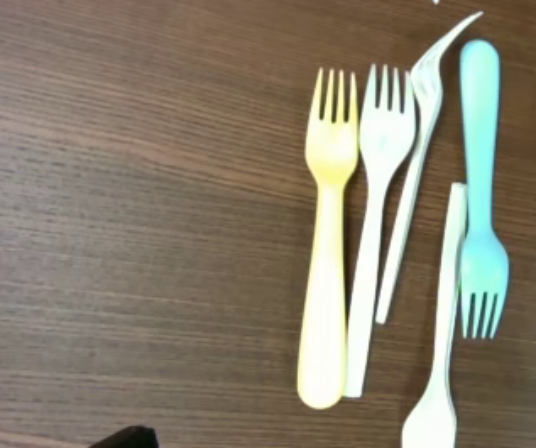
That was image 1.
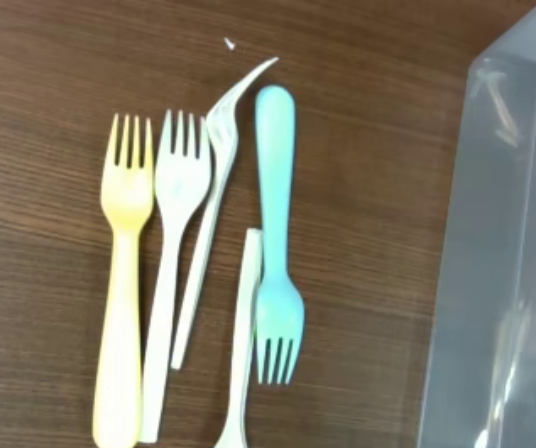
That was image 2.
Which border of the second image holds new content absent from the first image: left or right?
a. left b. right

b

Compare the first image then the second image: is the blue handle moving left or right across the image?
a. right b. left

b

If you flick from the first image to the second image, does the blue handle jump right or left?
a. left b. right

a

